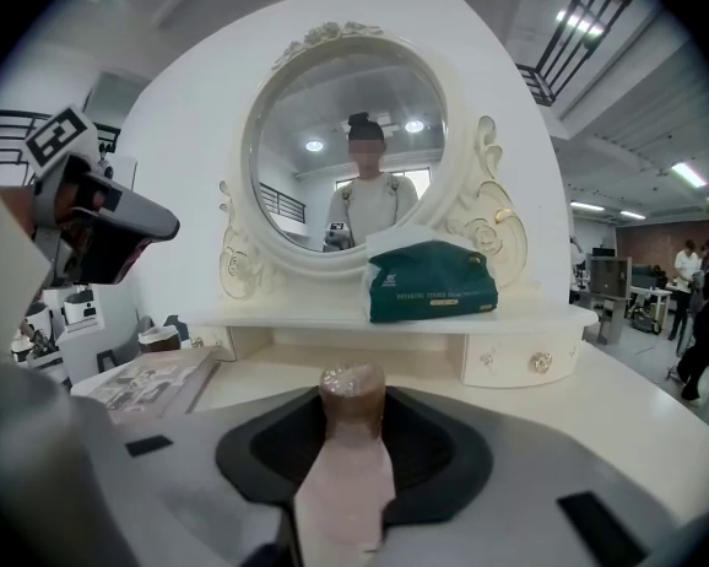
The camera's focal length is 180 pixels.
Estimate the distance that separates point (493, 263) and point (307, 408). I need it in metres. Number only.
0.307
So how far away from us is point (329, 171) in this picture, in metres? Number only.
0.365
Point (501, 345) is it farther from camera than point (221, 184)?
No.
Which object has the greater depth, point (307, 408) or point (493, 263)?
point (493, 263)
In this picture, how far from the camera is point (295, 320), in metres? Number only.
0.241
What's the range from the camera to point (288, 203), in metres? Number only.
0.393
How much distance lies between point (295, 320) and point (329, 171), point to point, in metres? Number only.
0.318
